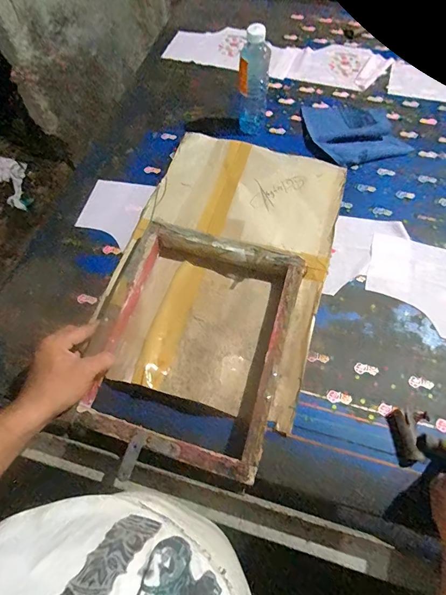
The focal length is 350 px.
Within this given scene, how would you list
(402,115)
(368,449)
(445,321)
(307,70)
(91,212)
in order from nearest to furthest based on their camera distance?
1. (368,449)
2. (445,321)
3. (91,212)
4. (402,115)
5. (307,70)

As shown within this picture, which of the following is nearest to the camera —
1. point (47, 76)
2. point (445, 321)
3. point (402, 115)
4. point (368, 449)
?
point (368, 449)

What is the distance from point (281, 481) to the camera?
45.1 cm

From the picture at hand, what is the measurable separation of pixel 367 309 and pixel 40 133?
1.576m

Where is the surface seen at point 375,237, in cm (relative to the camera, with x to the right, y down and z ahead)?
(26.9, -10.6, 61.4)

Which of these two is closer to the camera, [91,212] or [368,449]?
[368,449]

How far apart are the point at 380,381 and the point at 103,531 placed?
15.50 inches

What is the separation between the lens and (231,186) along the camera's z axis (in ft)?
2.226

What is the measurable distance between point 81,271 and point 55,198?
1.233 meters

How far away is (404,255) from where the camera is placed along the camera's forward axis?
1.956ft

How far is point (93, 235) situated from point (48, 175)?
1213 mm

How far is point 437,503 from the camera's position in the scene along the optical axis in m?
0.383

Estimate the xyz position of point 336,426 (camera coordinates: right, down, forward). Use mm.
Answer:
(155, 176, 477)

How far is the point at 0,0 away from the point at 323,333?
138.5cm

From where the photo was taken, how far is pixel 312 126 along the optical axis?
0.758 meters

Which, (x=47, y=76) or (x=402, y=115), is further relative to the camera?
(x=47, y=76)

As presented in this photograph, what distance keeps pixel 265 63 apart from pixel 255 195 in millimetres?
246

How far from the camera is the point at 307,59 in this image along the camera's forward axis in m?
0.882

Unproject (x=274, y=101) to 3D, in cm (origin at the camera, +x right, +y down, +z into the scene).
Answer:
(12.0, -45.9, 81.3)

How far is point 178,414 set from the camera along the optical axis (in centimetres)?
50.0

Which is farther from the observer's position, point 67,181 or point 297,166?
point 67,181

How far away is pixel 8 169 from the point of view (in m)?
1.541

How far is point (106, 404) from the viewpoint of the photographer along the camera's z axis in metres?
0.504
